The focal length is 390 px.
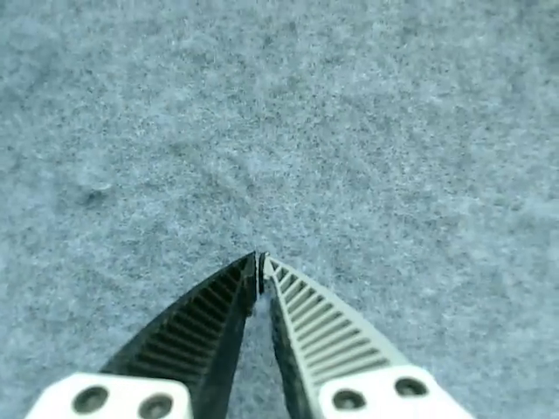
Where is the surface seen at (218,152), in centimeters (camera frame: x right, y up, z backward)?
(-2.1, 2.0, -13.4)

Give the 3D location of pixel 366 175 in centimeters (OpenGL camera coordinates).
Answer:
(2.9, 1.2, -13.4)

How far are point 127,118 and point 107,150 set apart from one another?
13 millimetres

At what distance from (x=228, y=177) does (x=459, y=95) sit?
0.08 meters

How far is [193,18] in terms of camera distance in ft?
0.44

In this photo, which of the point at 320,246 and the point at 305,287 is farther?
the point at 320,246

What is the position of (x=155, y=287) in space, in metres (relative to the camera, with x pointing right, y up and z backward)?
(-0.042, -0.026, -0.132)

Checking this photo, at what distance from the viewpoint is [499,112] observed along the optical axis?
0.13 meters

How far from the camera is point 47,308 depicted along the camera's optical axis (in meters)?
0.13

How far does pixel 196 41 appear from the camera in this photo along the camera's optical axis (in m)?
0.13

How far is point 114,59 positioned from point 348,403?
12.7 centimetres

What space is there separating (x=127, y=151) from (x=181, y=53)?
0.124 feet

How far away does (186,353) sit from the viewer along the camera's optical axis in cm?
8.9

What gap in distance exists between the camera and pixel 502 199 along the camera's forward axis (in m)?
0.13

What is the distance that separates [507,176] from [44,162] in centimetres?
15.6

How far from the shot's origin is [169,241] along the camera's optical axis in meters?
0.13

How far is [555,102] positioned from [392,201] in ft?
0.21

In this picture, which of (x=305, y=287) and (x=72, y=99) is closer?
(x=305, y=287)

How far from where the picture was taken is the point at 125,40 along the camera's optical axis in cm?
13.5

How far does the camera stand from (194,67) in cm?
13.4

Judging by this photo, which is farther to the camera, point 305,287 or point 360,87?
point 360,87
